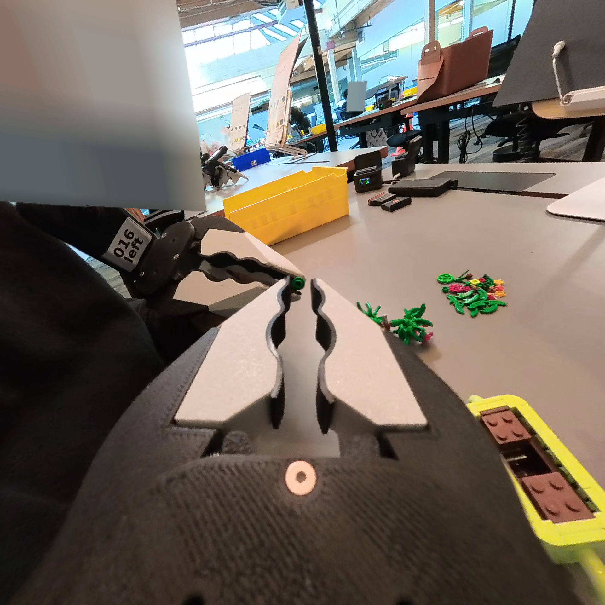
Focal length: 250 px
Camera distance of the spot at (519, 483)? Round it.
Approximately 0.12 metres

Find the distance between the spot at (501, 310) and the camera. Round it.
Approximately 0.26 metres

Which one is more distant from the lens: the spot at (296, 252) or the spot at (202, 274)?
The spot at (296, 252)

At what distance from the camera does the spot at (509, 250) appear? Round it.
Approximately 0.34 metres

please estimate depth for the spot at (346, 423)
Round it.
Approximately 0.07 metres

